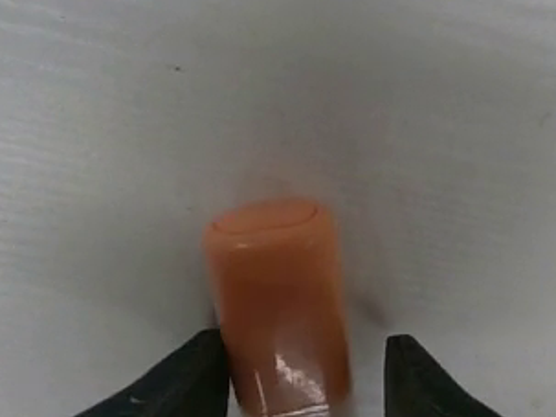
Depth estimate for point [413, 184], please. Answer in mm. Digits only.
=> 139
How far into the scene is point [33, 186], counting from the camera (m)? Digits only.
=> 0.133
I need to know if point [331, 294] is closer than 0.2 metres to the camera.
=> yes
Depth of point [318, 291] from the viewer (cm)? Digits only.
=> 12.6
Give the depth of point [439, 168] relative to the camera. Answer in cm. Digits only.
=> 13.8
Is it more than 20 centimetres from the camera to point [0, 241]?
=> no
